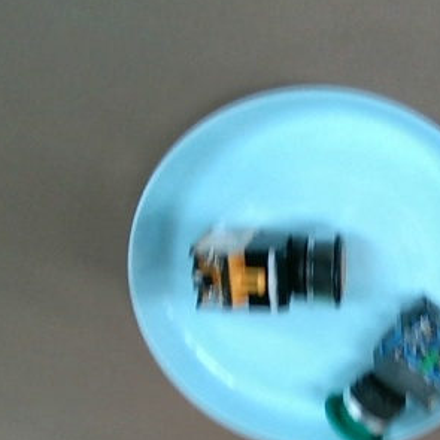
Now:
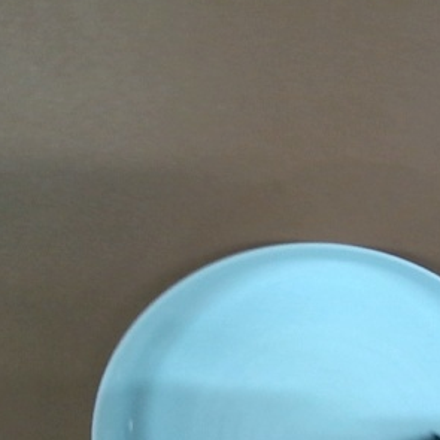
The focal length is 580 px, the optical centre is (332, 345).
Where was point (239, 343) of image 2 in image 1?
[272, 175]
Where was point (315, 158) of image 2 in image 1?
[379, 15]
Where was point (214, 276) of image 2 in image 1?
[265, 106]
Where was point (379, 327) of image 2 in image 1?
[399, 188]
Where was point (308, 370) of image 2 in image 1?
[327, 213]
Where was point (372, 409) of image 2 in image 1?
[374, 261]
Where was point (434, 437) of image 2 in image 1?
[422, 297]
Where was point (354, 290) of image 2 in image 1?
[385, 149]
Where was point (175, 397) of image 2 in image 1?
[205, 212]
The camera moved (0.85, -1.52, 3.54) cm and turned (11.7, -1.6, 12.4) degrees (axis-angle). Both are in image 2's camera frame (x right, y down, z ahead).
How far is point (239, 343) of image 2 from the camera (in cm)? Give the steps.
Same point in image 1: (272, 175)
Lens distortion: small
Without the rotation = (272, 175) rotated by (-11.7, 1.6, -12.4) degrees = (269, 312)
Disparity in y = 312 - 343 = -31 px
Pixels from centre = 312 - 345 = -33 px
Depth = (focal length * move down - pixels from centre * move ahead) / disparity = (580 * (-1.52) - (-33) * 3.54) / (-31) = (-881.6 - (-116.82)) / (-31) = -764.78 / (-31) = 24.7 cm
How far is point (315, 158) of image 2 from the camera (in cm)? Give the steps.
Same point in image 1: (379, 15)
Lens distortion: small
Without the rotation = (379, 15) rotated by (-11.7, 1.6, -12.4) degrees = (337, 153)
Disparity in x = 337 - 315 = 22 px
Pixels from centre = 337 - 332 = 5 px
Depth = (focal length * move right - pixels from centre * move ahead) / disparity = (580 * 0.85 - 5 * 3.54) / 22 = (493 - 17.7) / 22 = 475.3 / 22 = 21.6 cm
